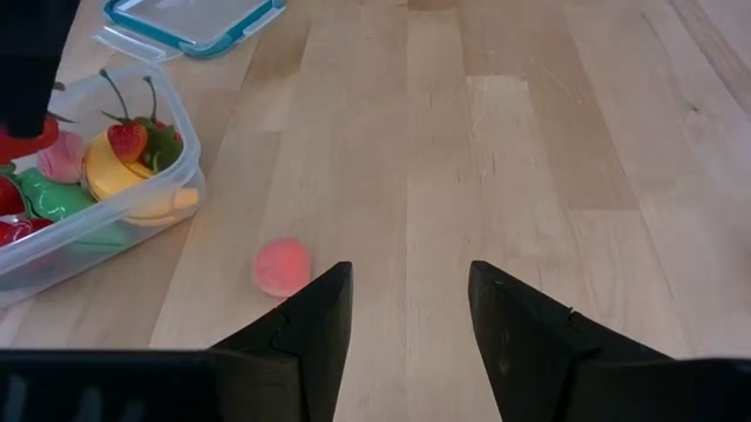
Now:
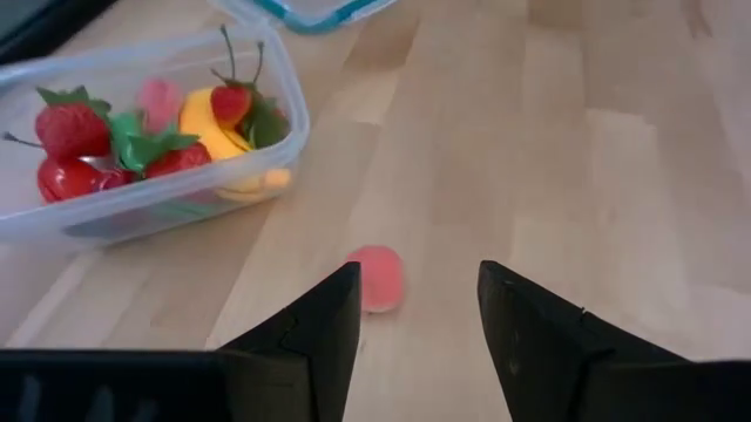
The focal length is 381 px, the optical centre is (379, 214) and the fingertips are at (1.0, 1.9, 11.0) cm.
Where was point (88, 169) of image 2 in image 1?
[1, 226]
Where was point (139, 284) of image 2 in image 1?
[74, 321]
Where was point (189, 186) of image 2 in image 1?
[101, 220]
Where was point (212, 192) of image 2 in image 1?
[127, 223]
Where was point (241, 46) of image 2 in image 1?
[125, 85]
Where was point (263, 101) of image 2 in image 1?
[164, 129]
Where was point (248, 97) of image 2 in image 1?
[143, 130]
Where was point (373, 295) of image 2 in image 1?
[284, 283]
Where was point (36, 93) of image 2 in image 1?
out of view
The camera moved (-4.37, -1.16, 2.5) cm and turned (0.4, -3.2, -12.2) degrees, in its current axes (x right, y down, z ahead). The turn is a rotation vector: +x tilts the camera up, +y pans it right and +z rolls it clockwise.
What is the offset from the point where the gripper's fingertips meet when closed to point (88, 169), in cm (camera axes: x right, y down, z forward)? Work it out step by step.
In image 1: (1, 226)
Lens distortion: small
Corrected for the turn = (1, 226) rotated by (-0.4, 3.2, 12.2) degrees = (46, 154)
Disparity in x = 46 − 88 = -42 px
Pixels from centre = 46 − 379 = -333 px
Depth = (focal length × move right − pixels from centre × move ahead) / disparity = (381 × (-4.37) − (-333) × 2.5) / (-42) = (-1664.97 − (-832.5)) / (-42) = -832.47 / (-42) = 19.8 cm
Right of the camera ≈ -15.3 cm
Down from the camera ≈ -2.4 cm
From the fingertips = (right, down, depth) − fingertips = (-15.3, -2.4, 19.8) − (1.0, 1.9, 11.0) = (-16.3, -4.3, 8.8) cm
Would closing now pinch that exact spot? no
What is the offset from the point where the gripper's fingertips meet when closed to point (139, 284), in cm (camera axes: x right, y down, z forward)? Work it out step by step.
In image 1: (74, 321)
Lens distortion: small
Corrected for the turn = (74, 321) rotated by (-0.4, 3.2, 12.2) degrees = (92, 257)
Disparity in x = 92 − 139 = -47 px
Pixels from centre = 92 − 379 = -287 px
Depth = (focal length × move right − pixels from centre × move ahead) / disparity = (381 × (-4.37) − (-287) × 2.5) / (-47) = (-1664.97 − (-717.5)) / (-47) = -947.47 / (-47) = 20.2 cm
Right of the camera = (x − centre x) × depth / focal length = (139 − 379) × 20.2 / 381 = -12.7 cm
Down from the camera = (y − centre y) × depth / focal length = (284 − 214) × 20.2 / 381 = 3.7 cm
From the fingertips = (right, down, depth) − fingertips = (-12.7, 3.7, 20.2) − (1.0, 1.9, 11.0) = (-13.7, 1.8, 9.2) cm
Would closing now pinch that exact spot? no
